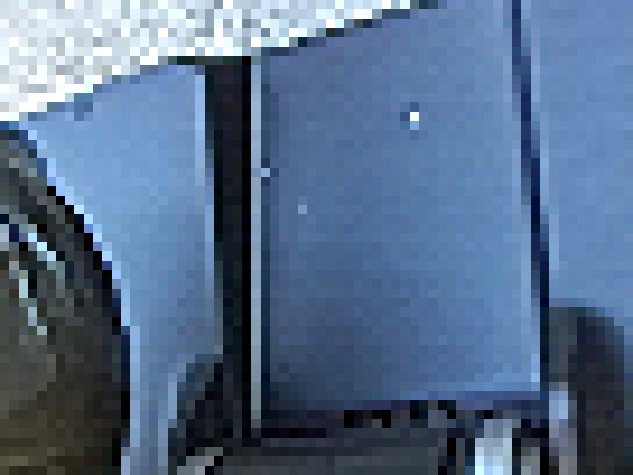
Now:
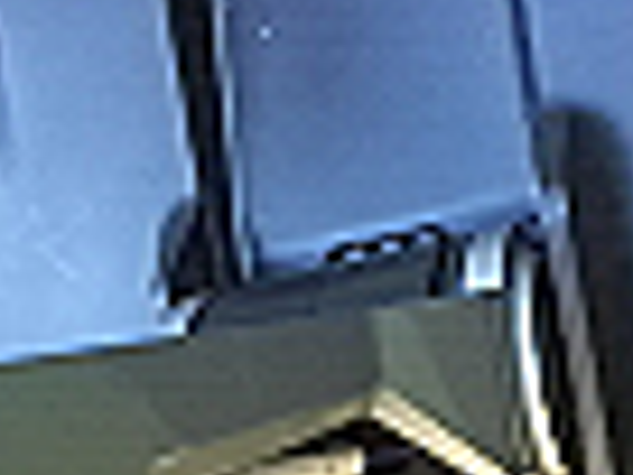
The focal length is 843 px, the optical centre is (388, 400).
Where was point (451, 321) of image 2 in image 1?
out of view
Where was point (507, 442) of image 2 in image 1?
out of view
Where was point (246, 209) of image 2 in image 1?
[265, 365]
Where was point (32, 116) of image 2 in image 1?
hidden
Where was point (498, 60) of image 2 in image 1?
[515, 258]
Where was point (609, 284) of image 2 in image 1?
out of view
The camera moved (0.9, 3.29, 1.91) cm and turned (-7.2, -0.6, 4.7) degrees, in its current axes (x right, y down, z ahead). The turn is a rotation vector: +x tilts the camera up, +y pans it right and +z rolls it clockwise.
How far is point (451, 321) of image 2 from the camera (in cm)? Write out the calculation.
Match in image 1: out of view, so can't triangulate
Depth ≈ 30.5 cm
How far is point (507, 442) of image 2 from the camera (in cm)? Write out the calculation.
Match in image 1: out of view, so can't triangulate
Depth ≈ 33.6 cm
